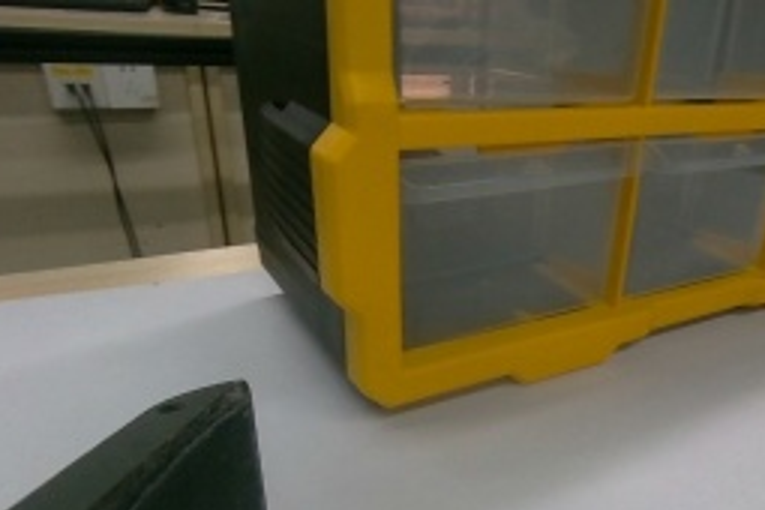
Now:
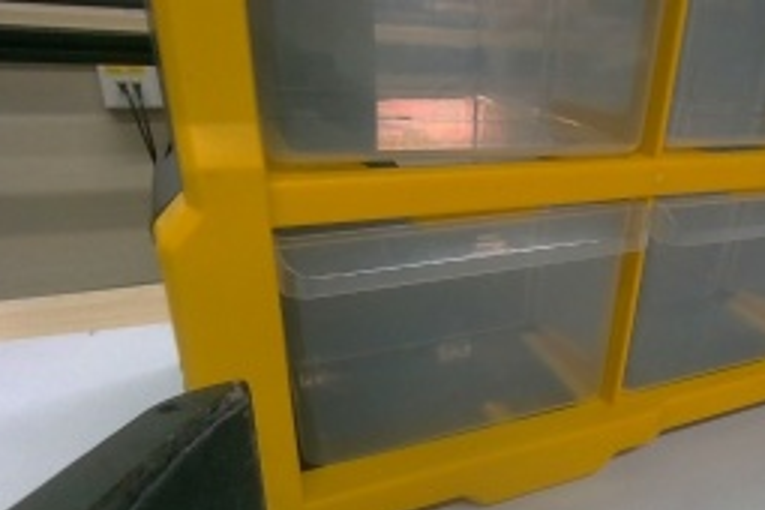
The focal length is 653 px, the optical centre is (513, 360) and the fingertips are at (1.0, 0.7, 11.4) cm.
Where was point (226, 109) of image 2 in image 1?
[374, 60]
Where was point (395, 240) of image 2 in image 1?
[472, 163]
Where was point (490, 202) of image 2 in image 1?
[536, 136]
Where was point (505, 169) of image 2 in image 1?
[544, 111]
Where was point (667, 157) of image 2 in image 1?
[654, 106]
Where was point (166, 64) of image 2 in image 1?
[332, 28]
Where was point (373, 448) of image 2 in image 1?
[444, 337]
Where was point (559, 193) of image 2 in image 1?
[581, 131]
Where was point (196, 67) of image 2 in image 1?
[358, 29]
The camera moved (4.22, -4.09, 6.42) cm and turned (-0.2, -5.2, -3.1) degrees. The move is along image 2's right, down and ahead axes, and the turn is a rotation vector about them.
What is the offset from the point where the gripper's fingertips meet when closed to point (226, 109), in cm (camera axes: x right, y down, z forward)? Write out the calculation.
In image 1: (374, 60)
Lens distortion: small
Corrected for the turn = (374, 60) rotated by (0.2, 5.2, 3.1) degrees = (451, 56)
Disparity in x = 451 - 226 = 225 px
Pixels from centre = 451 - 513 = -62 px
Depth = (focal length * move right - pixels from centre * move ahead) / disparity = (653 * 4.22 - (-62) * 6.42) / 225 = (2755.66 - (-398.04)) / 225 = 3153.7 / 225 = 14.0 cm
Right of the camera = (x - centre x) * depth / focal length = (226 - 513) * 14.0 / 653 = -6.2 cm
Down from the camera = (y - centre y) * depth / focal length = (109 - 360) * 14.0 / 653 = -5.4 cm
Offset = (right, down, depth) - fingertips = (-6.2, -5.4, 14.0) - (1.0, 0.7, 11.4) = (-7.2, -6.1, 2.6) cm
Between the fingers? no
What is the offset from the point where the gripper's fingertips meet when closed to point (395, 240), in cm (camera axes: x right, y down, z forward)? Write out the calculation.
In image 1: (472, 163)
Lens distortion: small
Corrected for the turn = (472, 163) rotated by (0.2, 5.2, 3.1) degrees = (542, 160)
Disparity in x = 542 - 395 = 147 px
Pixels from centre = 542 - 513 = 29 px
Depth = (focal length * move right - pixels from centre * move ahead) / disparity = (653 * 4.22 - 29 * 6.42) / 147 = (2755.66 - 186.18) / 147 = 2569.48 / 147 = 17.5 cm
Right of the camera = (x - centre x) * depth / focal length = (395 - 513) * 17.5 / 653 = -3.2 cm
Down from the camera = (y - centre y) * depth / focal length = (240 - 360) * 17.5 / 653 = -3.2 cm
Offset = (right, down, depth) - fingertips = (-3.2, -3.2, 17.5) - (1.0, 0.7, 11.4) = (-4.2, -3.9, 6.1) cm
Between the fingers? no
